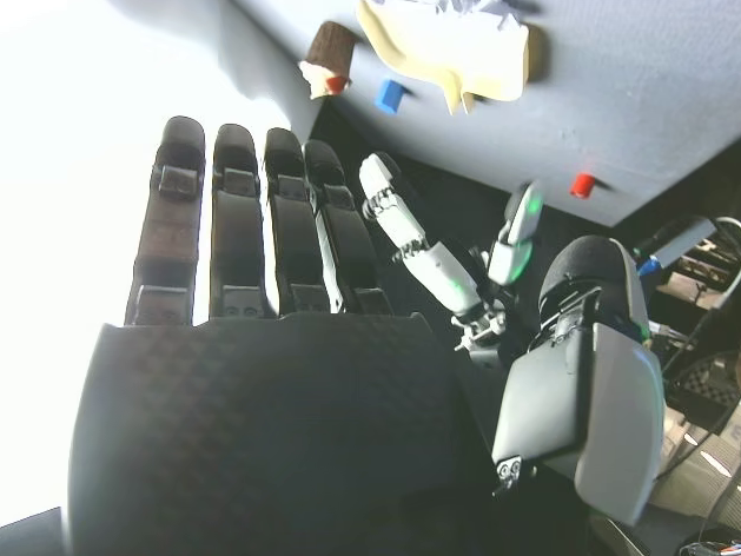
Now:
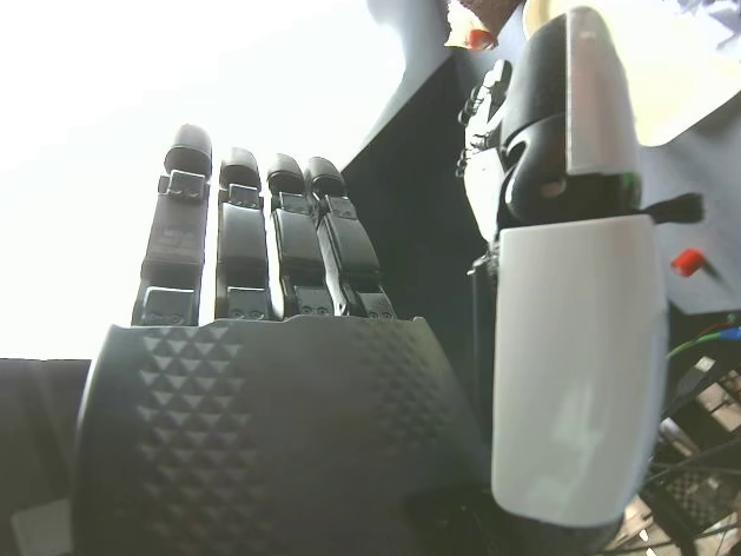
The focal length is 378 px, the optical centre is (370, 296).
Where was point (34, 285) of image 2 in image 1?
[38, 436]
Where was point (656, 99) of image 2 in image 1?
[486, 76]
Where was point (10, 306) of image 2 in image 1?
[21, 464]
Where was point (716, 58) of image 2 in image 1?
[505, 35]
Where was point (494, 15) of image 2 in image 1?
[338, 62]
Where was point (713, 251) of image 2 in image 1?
[596, 170]
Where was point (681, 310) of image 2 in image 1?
[604, 226]
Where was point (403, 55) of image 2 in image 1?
[285, 116]
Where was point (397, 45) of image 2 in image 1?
[275, 110]
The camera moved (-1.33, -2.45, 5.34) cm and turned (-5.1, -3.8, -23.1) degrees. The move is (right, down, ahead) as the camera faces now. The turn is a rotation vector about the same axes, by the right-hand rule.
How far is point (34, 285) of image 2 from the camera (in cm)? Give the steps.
In image 1: (38, 436)
Lens distortion: too large to triangulate
Estimated depth ≈ 45.2 cm
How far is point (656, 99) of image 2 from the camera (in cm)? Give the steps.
In image 1: (486, 76)
Lens distortion: too large to triangulate
Estimated depth ≈ 33.3 cm
